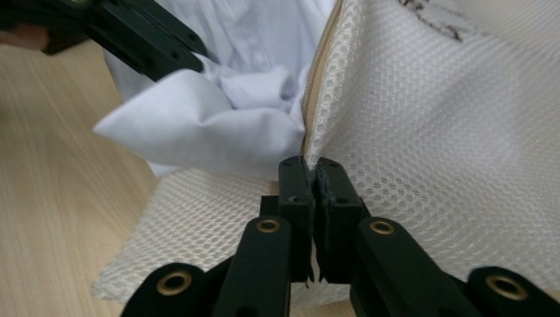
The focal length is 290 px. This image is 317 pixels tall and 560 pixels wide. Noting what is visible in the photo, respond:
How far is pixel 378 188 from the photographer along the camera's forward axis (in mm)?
123

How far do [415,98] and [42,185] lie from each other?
25.2cm

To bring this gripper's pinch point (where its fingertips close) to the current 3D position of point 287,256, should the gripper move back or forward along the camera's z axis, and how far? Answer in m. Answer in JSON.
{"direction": "back", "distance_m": 0.054}

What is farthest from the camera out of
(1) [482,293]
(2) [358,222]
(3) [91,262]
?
(3) [91,262]

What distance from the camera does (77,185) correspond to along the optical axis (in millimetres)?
204

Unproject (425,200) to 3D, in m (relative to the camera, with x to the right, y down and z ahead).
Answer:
(0.066, 0.019, 0.129)

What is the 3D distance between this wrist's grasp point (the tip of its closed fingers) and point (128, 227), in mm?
132

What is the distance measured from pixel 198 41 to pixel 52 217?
0.172 meters

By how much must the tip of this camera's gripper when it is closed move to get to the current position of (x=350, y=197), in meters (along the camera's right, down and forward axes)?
(0.010, 0.004, -0.038)

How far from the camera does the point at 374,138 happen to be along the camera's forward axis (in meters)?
0.131

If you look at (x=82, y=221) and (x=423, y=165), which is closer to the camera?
(x=423, y=165)

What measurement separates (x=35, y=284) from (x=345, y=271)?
0.630 feet

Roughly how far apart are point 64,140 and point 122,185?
2.98 inches

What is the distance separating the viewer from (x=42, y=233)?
0.610ft

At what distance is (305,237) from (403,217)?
0.061 m

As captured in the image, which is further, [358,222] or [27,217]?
[27,217]

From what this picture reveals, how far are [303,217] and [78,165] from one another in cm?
21.1

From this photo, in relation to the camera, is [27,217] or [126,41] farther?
[27,217]

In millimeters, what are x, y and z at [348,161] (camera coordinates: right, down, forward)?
(29, 2, 124)

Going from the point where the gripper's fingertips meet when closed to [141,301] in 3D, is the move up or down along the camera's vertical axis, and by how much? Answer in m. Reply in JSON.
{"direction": "down", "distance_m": 0.019}

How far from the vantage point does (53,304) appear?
0.162m

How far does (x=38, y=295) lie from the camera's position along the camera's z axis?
16.5 cm

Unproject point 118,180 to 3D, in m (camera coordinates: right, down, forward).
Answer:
(-0.115, 0.016, 0.204)

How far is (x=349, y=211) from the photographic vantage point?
71 mm

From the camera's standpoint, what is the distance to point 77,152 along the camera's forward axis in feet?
0.724

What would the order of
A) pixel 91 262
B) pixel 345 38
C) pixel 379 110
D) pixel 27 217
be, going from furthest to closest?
pixel 27 217, pixel 91 262, pixel 379 110, pixel 345 38

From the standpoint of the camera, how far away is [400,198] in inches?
4.86
